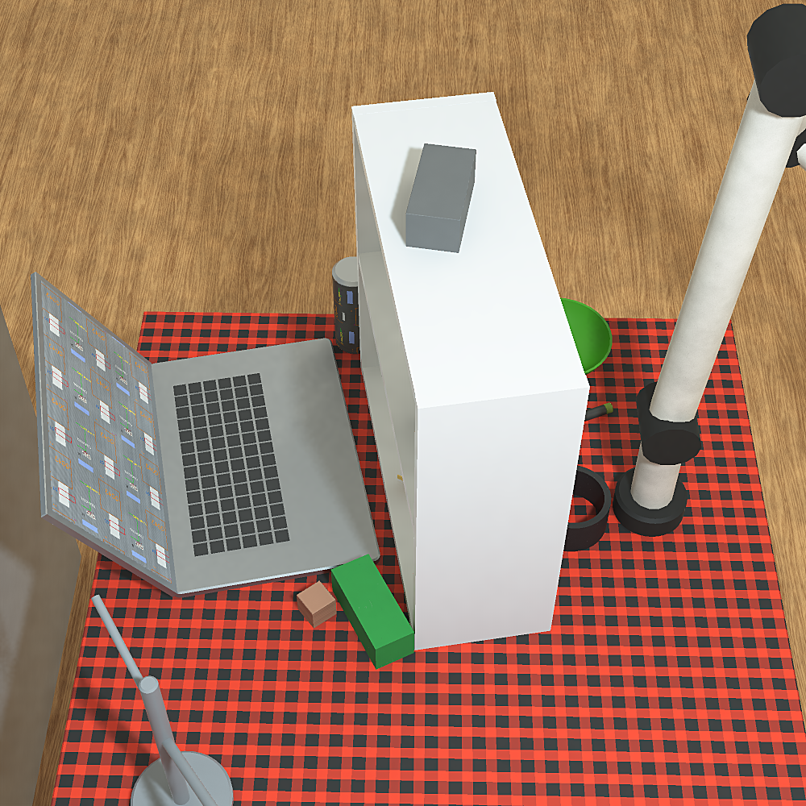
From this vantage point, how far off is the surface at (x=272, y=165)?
3.00 m

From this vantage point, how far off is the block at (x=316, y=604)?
1.54 m

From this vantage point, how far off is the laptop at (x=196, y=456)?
1.70 m

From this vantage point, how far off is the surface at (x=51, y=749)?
2.13 m

